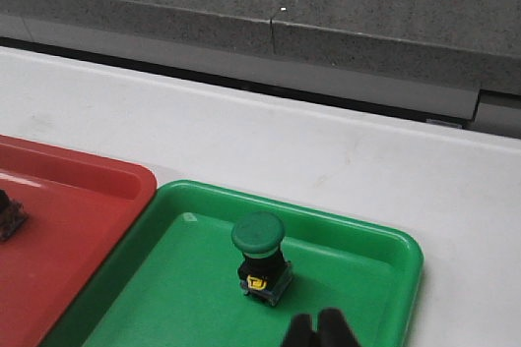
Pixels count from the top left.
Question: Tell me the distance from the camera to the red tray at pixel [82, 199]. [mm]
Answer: 474 mm.

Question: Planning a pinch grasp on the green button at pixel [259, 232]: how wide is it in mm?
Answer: 37 mm.

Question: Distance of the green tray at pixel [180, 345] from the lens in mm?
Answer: 371 mm.

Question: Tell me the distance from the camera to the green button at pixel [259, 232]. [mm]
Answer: 343 mm.

